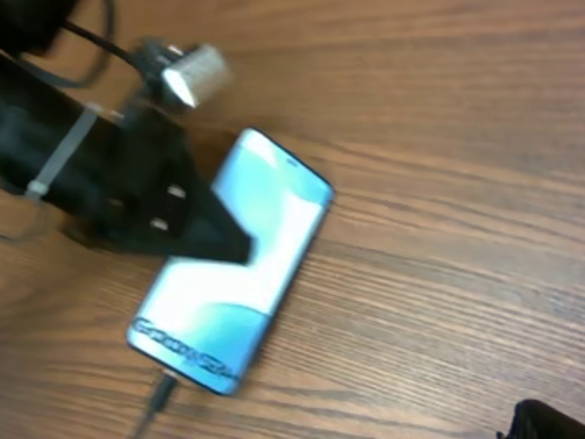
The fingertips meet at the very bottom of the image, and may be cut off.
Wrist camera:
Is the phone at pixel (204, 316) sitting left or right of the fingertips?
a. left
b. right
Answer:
a
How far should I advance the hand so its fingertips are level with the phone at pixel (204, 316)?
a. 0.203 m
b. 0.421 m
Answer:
a
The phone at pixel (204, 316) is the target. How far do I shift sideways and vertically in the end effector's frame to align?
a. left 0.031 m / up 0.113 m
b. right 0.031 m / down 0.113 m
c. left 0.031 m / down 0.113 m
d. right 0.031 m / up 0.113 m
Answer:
c
